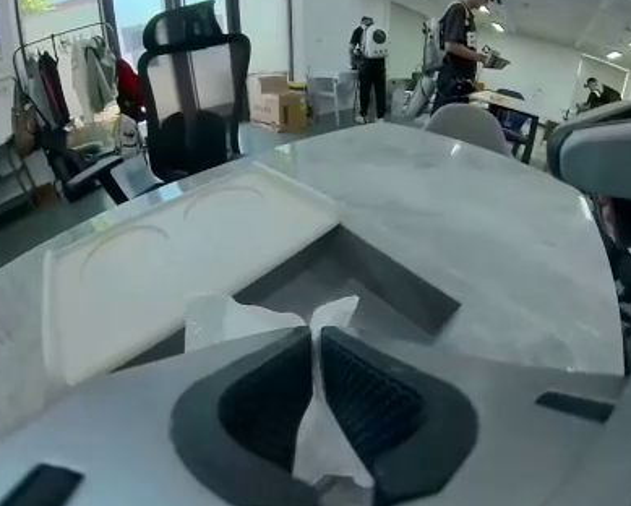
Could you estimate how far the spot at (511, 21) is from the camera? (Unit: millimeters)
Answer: Looks like 2646 millimeters.
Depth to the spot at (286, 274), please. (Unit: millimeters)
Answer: Maybe 211 millimeters.
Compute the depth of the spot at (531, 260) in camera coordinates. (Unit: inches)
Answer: 10.7 inches, roughly.
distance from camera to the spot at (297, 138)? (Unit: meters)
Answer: I'd say 2.646 meters.
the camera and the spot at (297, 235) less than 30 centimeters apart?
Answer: yes
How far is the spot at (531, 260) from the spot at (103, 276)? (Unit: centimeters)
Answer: Somewhere around 46.6 centimeters.
